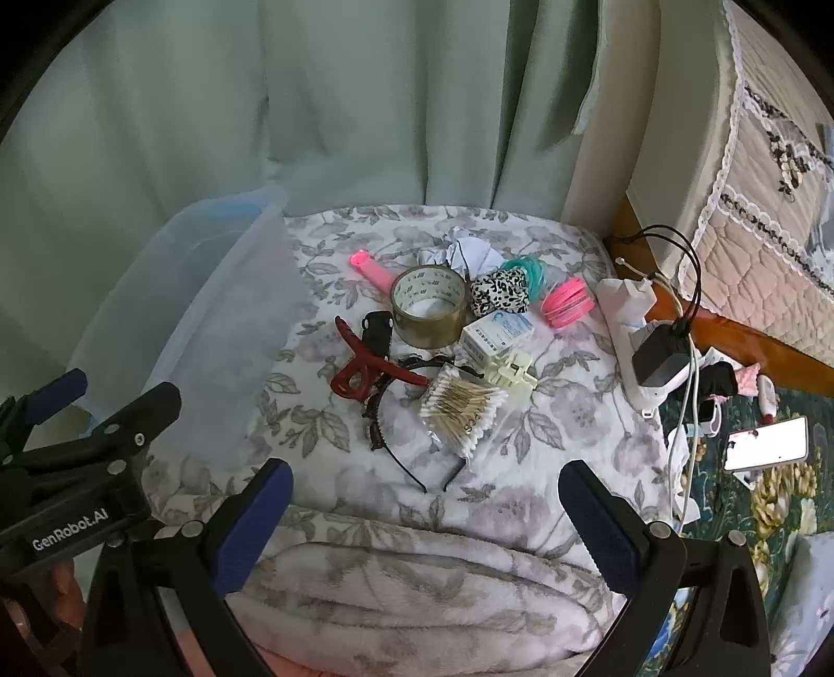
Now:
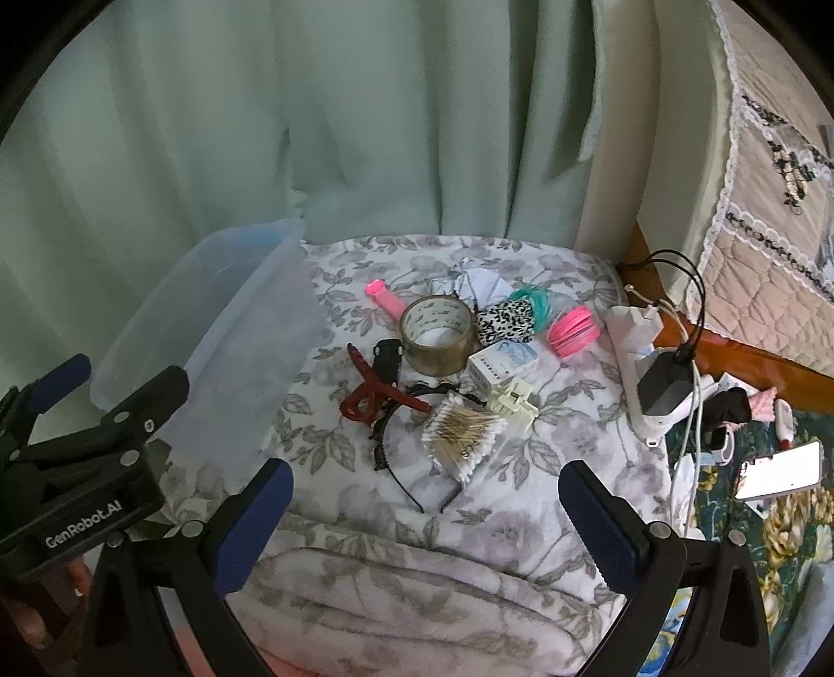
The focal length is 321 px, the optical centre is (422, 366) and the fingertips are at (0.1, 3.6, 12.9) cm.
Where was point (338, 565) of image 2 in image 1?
[343, 558]
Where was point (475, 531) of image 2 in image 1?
[481, 508]
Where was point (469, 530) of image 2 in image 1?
[475, 508]
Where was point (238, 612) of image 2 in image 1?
[241, 614]
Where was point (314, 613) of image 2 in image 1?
[323, 612]
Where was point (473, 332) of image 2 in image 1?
[466, 302]
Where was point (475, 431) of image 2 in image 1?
[476, 404]
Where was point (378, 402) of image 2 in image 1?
[371, 377]
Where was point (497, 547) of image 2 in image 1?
[505, 523]
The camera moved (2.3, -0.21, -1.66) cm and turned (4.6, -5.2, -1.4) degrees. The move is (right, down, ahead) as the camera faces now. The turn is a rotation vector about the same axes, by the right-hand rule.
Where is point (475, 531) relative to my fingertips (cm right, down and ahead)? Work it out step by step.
Same point in image 1: (481, 508)
Lens distortion: noticeable, but triangulation still works here
Without the rotation = (481, 508) rotated by (-4.6, 5.2, 1.4) degrees = (511, 545)
Shift in x = 511 - 475 = 36 px
Pixels from centre = 511 - 422 = 89 px
Depth = (focal length * move right - pixels from centre * move ahead) / shift = (321 * 2.3 - 89 * (-1.66)) / 36 = (738.3 - (-147.74)) / 36 = 886.04 / 36 = 24.6 cm
Right of the camera: about 4.5 cm
Down from the camera: about 14.2 cm
Offset = (right, down, depth) - fingertips = (4.5, 14.2, 24.6) - (0.1, 3.6, 12.9) = (4.4, 10.6, 11.7) cm
Between the fingers? no
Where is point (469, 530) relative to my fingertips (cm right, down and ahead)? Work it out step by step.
Same point in image 1: (475, 508)
Lens distortion: noticeable, but triangulation still works here
Without the rotation = (475, 508) rotated by (-4.6, 5.2, 1.4) degrees = (504, 545)
Shift in x = 504 - 469 = 35 px
Pixels from centre = 504 - 422 = 82 px
Depth = (focal length * move right - pixels from centre * move ahead) / shift = (321 * 2.3 - 82 * (-1.66)) / 35 = (738.3 - (-136.12)) / 35 = 874.42 / 35 = 25.0 cm
Right of the camera: about 4.1 cm
Down from the camera: about 14.3 cm
Offset = (right, down, depth) - fingertips = (4.1, 14.3, 25.0) - (0.1, 3.6, 12.9) = (4.0, 10.7, 12.1) cm
Between the fingers? no
